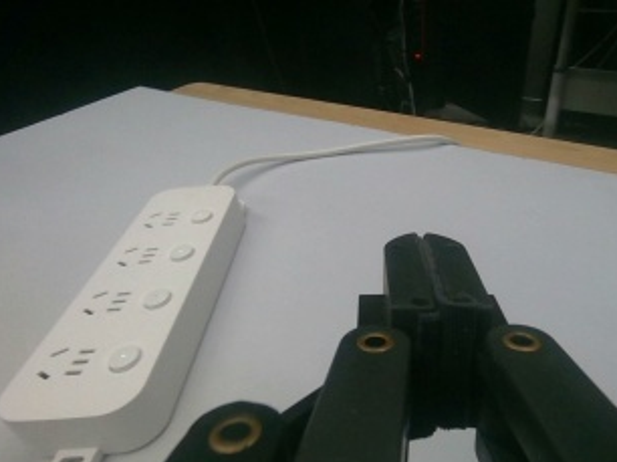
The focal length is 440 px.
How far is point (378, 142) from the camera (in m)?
0.466
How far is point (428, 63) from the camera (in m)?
2.176
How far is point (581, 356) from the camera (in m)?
0.244
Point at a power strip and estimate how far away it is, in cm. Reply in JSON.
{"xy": [91, 392], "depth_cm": 20.3}
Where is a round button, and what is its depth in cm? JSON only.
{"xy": [126, 358], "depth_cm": 21.6}
